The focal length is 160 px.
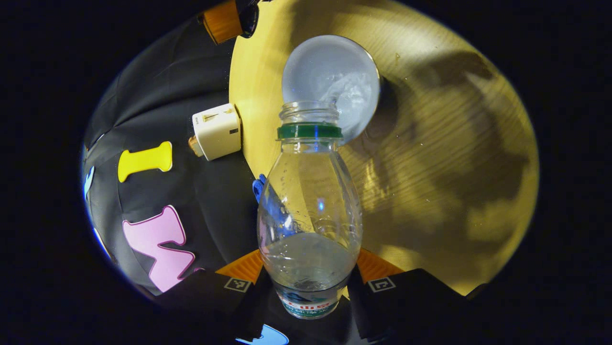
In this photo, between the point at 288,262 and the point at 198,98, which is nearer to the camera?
the point at 288,262

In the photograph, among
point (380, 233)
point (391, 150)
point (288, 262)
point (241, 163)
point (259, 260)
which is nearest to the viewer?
point (288, 262)

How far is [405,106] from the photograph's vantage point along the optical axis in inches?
3.51

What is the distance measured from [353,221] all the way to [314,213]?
2.4 centimetres

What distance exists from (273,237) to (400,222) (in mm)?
132

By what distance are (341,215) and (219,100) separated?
749 mm

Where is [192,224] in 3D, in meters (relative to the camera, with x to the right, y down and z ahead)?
(-0.343, 0.165, 0.346)

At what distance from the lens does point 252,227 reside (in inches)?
16.50

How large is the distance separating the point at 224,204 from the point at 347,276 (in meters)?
0.450

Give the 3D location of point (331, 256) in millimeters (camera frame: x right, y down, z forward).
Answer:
(13, 49, 72)

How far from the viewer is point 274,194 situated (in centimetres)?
7.5

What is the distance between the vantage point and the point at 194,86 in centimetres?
41.6

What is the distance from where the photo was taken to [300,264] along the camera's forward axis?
71mm

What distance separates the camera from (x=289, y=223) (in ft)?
0.234

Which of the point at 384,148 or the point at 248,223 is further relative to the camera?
the point at 248,223

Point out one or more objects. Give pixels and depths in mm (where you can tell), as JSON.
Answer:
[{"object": "toaster", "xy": [217, 130], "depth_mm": 387}, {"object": "white teacup", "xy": [331, 84]}, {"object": "clear plastic water bottle", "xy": [310, 206]}]

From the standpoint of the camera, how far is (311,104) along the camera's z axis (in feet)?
0.241

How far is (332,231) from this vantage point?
0.072m
